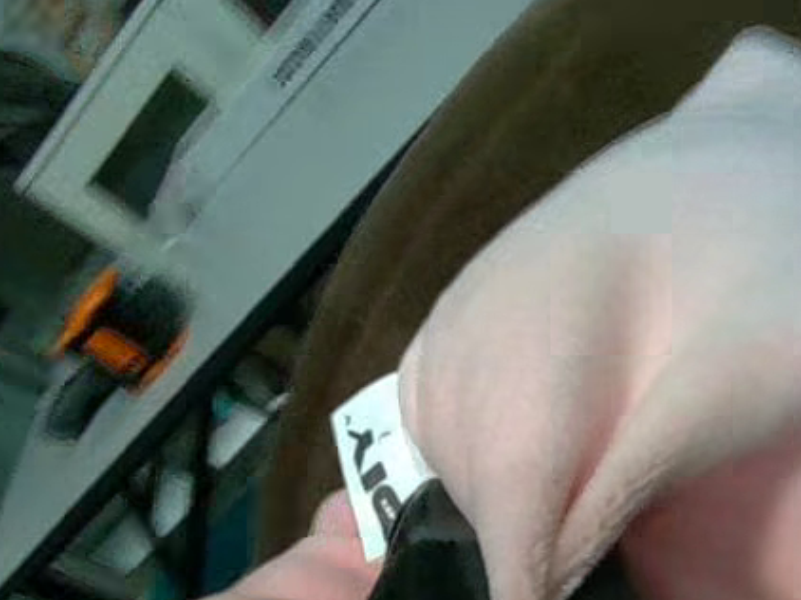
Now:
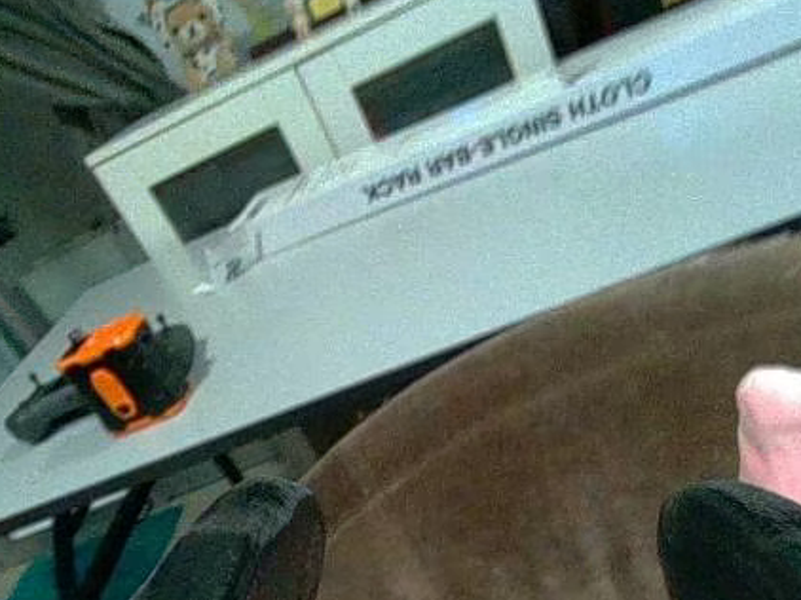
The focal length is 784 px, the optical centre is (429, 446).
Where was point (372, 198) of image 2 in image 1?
[282, 85]
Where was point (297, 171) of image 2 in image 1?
[204, 103]
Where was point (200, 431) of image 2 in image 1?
[204, 351]
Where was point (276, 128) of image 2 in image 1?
[172, 70]
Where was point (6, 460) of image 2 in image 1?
[62, 462]
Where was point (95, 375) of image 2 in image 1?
[95, 336]
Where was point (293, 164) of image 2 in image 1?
[197, 101]
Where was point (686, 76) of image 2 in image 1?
out of view
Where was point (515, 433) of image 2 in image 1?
[476, 189]
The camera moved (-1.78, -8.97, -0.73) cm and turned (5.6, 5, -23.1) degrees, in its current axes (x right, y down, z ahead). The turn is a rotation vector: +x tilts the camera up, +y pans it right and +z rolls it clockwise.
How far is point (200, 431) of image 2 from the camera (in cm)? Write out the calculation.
Same point in image 1: (204, 351)
Lens distortion: small
Corrected for the turn = (204, 351) rotated by (-5.6, -5, 23.1) degrees = (175, 329)
Parallax in y = 329 - 431 = -102 px
Pixels from centre = 329 - 446 = -117 px
Depth = (focal length · move down - pixels from centre · move ahead) / parallax = (784 · (-8.97) - (-117) · (-0.73)) / (-102) = (-7032.48 - 85.41) / (-102) = -7117.89 / (-102) = 69.8 cm
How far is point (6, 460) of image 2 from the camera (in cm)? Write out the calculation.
Same point in image 1: (62, 462)
Lens distortion: small
Corrected for the turn = (62, 462) rotated by (-5.6, -5, 23.1) degrees = (-13, 373)
Parallax in y = 373 - 460 = -87 px
Pixels from centre = 373 - 446 = -73 px
Depth = (focal length · move down - pixels from centre · move ahead) / parallax = (784 · (-8.97) - (-73) · (-0.73)) / (-87) = (-7032.48 - 53.29) / (-87) = -7085.77 / (-87) = 81.4 cm
